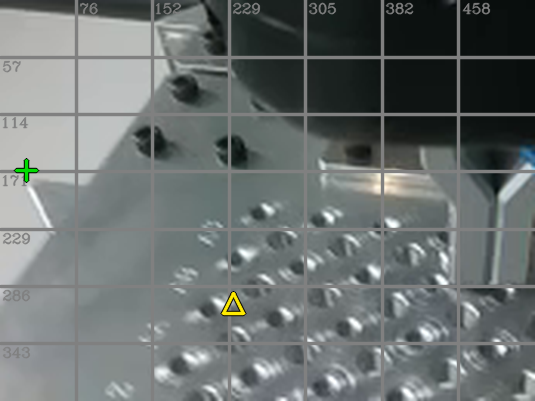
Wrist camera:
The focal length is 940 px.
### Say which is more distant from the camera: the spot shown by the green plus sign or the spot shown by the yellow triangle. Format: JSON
{"estimate": "spot shown by the green plus sign"}

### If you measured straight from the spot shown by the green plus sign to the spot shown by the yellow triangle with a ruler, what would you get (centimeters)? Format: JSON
{"estimate_cm": 122}

